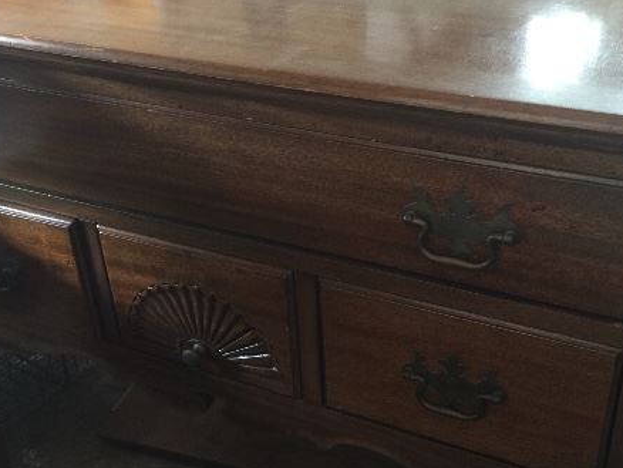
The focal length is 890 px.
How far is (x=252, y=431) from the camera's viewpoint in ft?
4.25

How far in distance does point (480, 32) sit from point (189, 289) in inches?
15.0

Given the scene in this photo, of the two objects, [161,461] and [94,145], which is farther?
[161,461]

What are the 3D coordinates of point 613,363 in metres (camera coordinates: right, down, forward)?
(0.25, 0.11, 0.72)

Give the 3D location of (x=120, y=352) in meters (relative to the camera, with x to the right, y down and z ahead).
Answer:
(-0.22, 0.14, 1.03)

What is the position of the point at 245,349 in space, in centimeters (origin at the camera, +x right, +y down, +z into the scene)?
(-7, 12, 93)

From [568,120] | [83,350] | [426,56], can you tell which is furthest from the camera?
[83,350]

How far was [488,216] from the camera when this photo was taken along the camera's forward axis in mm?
704

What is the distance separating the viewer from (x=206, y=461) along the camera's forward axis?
1281 millimetres

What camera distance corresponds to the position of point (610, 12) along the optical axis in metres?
0.81

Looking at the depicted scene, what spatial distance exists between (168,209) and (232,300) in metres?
0.11

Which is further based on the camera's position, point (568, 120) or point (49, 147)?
point (49, 147)

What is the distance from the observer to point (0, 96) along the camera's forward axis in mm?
897

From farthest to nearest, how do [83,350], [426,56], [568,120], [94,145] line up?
[83,350] → [94,145] → [426,56] → [568,120]

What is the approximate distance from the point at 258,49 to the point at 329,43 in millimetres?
61

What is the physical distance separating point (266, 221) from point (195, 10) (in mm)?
228

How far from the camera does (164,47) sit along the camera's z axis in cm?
79

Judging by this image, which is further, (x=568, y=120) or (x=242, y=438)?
(x=242, y=438)

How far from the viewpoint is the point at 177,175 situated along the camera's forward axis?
2.75 ft

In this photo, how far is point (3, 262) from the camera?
1.03m

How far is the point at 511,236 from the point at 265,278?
258mm

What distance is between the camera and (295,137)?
2.47 ft

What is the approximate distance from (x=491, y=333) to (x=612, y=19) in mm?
297
